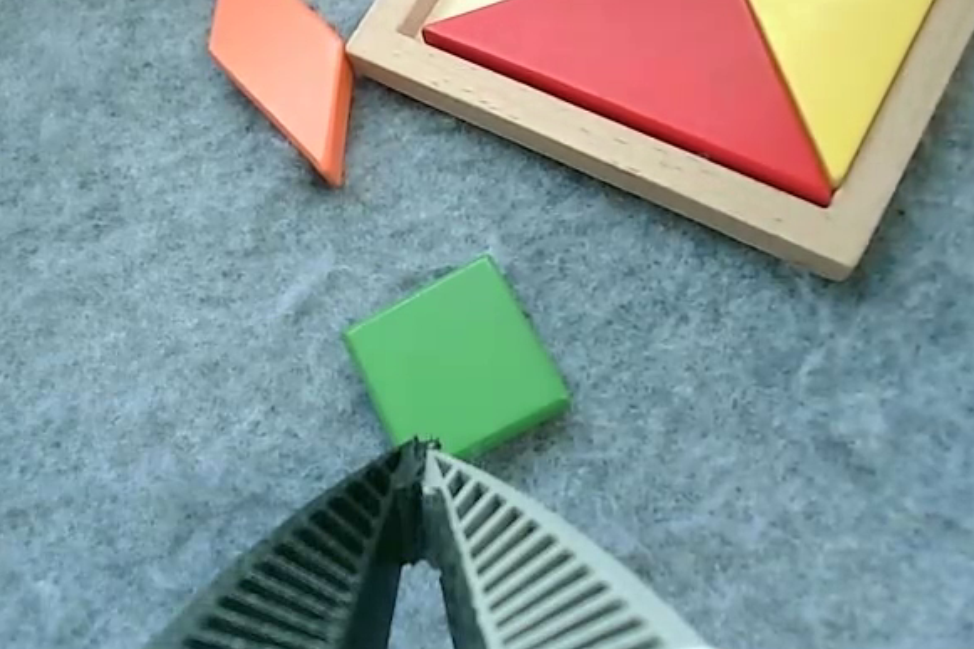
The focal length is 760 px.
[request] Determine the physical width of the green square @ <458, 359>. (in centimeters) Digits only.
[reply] 3.5
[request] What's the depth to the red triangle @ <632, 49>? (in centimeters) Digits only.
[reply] 16.3
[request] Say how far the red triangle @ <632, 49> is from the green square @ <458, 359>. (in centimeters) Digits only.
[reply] 7.7
